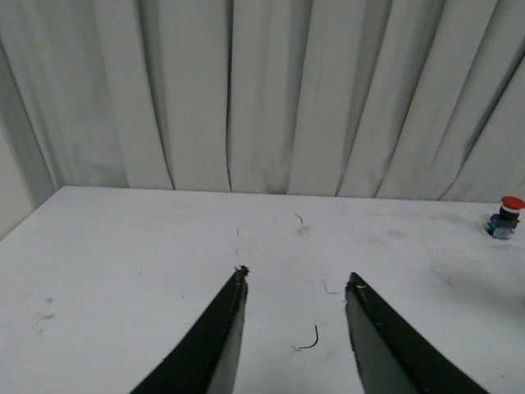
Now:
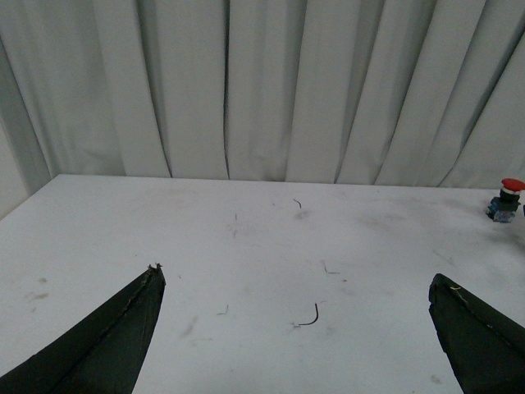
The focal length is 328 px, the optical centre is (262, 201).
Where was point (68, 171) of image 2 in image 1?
[72, 183]
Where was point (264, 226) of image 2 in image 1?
[266, 242]
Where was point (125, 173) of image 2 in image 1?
[128, 185]
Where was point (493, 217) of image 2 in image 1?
[492, 233]
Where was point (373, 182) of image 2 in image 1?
[374, 196]
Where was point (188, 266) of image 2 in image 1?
[191, 285]
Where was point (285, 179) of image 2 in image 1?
[286, 192]
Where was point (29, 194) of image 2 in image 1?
[34, 207]
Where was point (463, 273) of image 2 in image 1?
[461, 294]
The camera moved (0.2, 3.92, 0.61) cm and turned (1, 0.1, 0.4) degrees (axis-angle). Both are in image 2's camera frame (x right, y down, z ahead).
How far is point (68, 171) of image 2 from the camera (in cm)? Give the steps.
Same point in image 1: (72, 183)
Lens distortion: small
Without the rotation = (72, 183) rotated by (-1, -0.1, -0.4) degrees = (71, 190)
Disparity in y = 190 − 171 = 19 px
Pixels from centre = 190 − 201 = -11 px
Depth = (focal length × move down − pixels from centre × move ahead) ÷ disparity = (328 × 3.92 − (-11) × 0.61) ÷ 19 = (1285.76 − (-6.71)) ÷ 19 = 1292.47 ÷ 19 = 68.0 cm
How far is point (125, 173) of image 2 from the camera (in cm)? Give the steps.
Same point in image 1: (128, 185)
Lens distortion: small
Without the rotation = (128, 185) rotated by (-1, -0.1, -0.4) degrees = (127, 192)
Disparity in y = 192 − 173 = 19 px
Pixels from centre = 192 − 201 = -9 px
Depth = (focal length × move down − pixels from centre × move ahead) ÷ disparity = (328 × 3.92 − (-9) × 0.61) ÷ 19 = (1285.76 − (-5.49)) ÷ 19 = 1291.25 ÷ 19 = 68.0 cm
